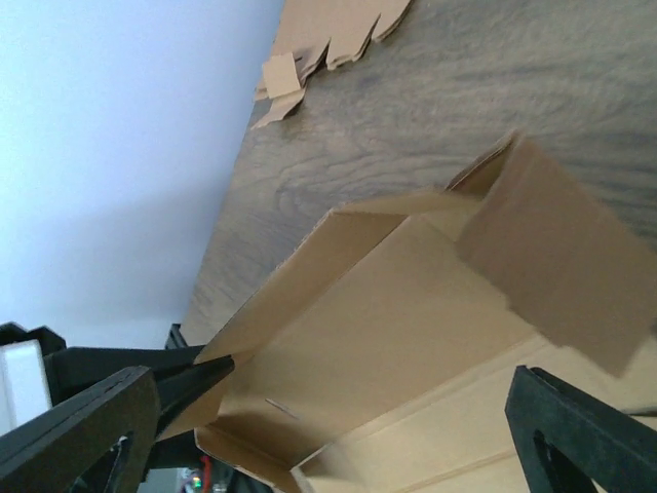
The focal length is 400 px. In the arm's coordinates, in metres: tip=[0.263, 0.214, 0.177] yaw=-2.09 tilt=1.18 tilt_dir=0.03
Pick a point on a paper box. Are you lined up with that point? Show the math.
Paper box: pixel (377, 349)
Going straight down, the gripper lands at: (612, 421)
Error right in the picture ≈ -0.091 m
Error up in the picture ≈ 0.040 m
Picture right, in the arm's axes = (cos(yaw), sin(yaw)) = (cos(-2.09), sin(-2.09)) = (-0.496, -0.868)
Picture up, in the arm's axes = (-sin(yaw), cos(yaw)) = (0.868, -0.496)
Move = error right × picture right + error up × picture up = -0.091 × (-0.496, -0.868) + 0.040 × (0.868, -0.496) = (0.080, 0.059) m
New position = tip + move = (0.263, 0.214) + (0.080, 0.059) = (0.343, 0.273) m
Distance to move = √(0.080² + 0.059²) = 0.099 m
Lined up (within 0.02 m)? 0.099 ≥ 0.02, so no
